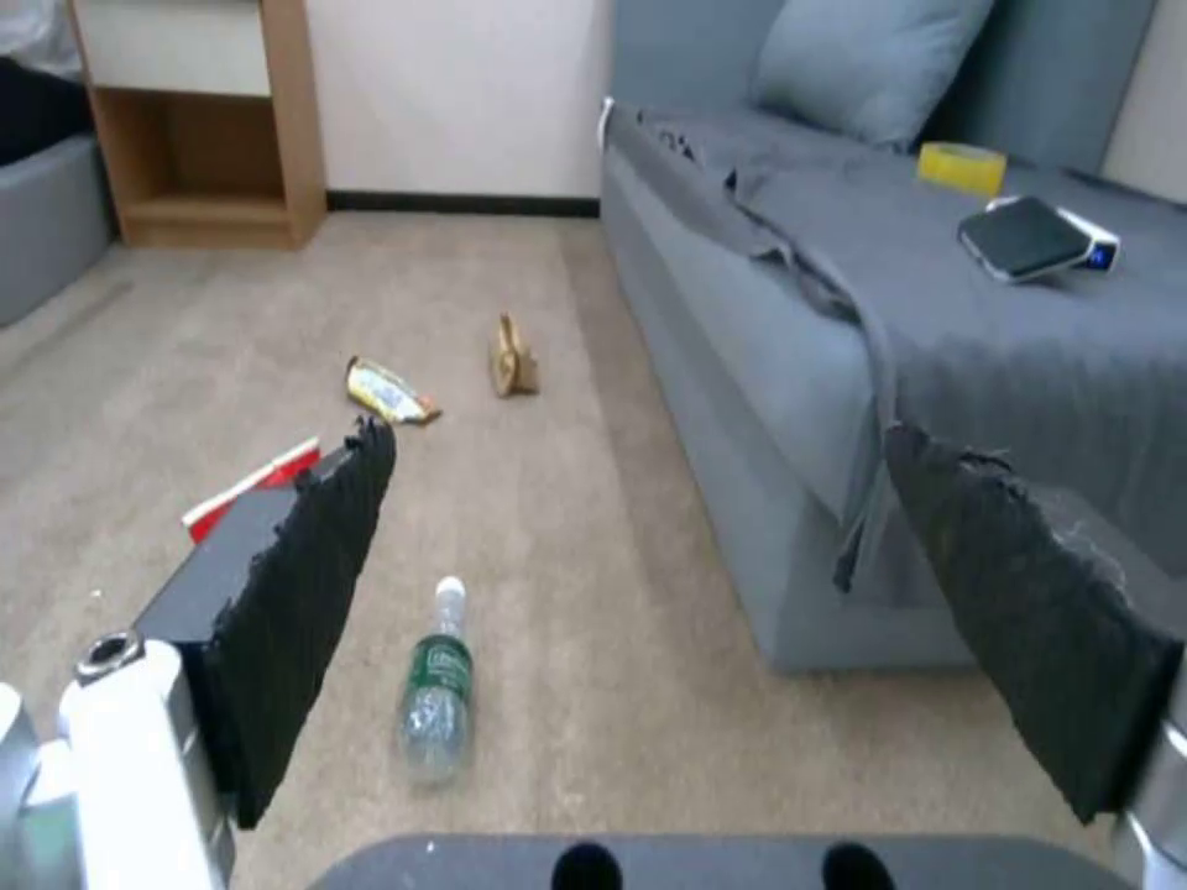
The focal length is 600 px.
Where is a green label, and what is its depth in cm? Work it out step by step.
Location: (437, 679)
Edges: (411, 660), (471, 672)
Size in pixels = √((471 − 411)² + (672 − 660)²) = 61 px
Physical size ≈ 5.5 cm
Distance = focal length × physical size ÷ size in pixels = 600 × 5.5 ÷ 61 = 54.1 cm
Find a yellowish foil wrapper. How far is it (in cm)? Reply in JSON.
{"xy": [390, 392], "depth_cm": 98.6}
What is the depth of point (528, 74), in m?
1.753
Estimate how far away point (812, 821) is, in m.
0.536
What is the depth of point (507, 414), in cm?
100.7
